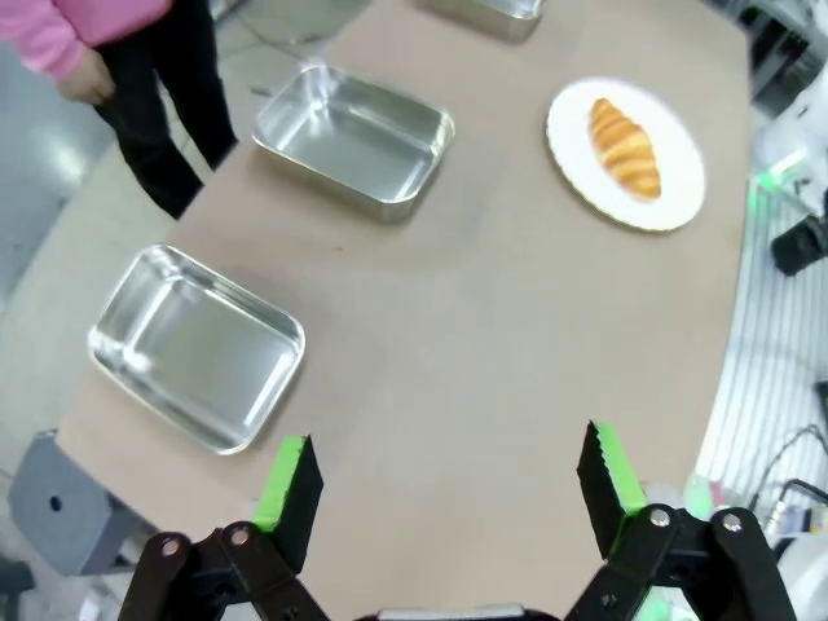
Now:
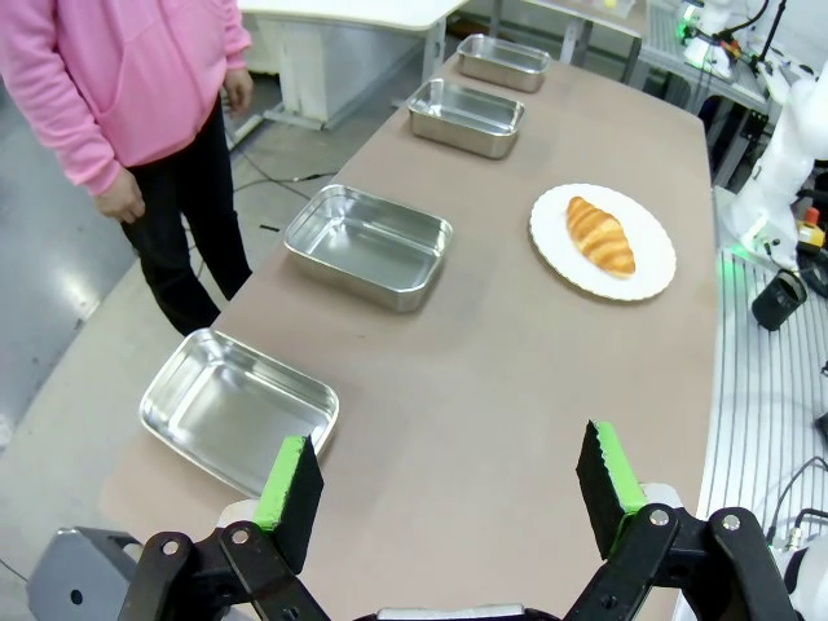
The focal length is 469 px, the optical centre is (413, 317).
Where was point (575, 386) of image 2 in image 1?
[578, 324]
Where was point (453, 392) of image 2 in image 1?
[439, 321]
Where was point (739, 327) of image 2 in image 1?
[755, 265]
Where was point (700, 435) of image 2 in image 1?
[705, 395]
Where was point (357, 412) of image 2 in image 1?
[327, 340]
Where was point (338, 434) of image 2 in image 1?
[306, 366]
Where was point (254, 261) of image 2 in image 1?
[242, 131]
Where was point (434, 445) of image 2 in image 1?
[412, 383]
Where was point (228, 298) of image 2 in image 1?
[214, 169]
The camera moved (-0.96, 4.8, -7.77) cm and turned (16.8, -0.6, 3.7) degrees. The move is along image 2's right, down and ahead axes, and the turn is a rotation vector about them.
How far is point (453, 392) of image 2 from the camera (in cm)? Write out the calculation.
Match in image 1: (439, 321)
Lens distortion: small
Without the rotation = (439, 321) rotated by (-16.8, 0.6, -3.7) degrees = (450, 461)
Shift in y = 461 − 392 = 69 px
Pixels from centre = 461 − 317 = 144 px
Depth = (focal length × move down − pixels from centre × move ahead) ÷ shift = (469 × 4.8 − 144 × (-7.77)) ÷ 69 = (2251.2 − (-1118.88)) ÷ 69 = 3370.08 ÷ 69 = 48.8 cm
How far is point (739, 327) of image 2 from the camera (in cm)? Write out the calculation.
Match in image 1: (755, 265)
Lens distortion: too large to triangulate
Estimated depth ≈ 75.7 cm
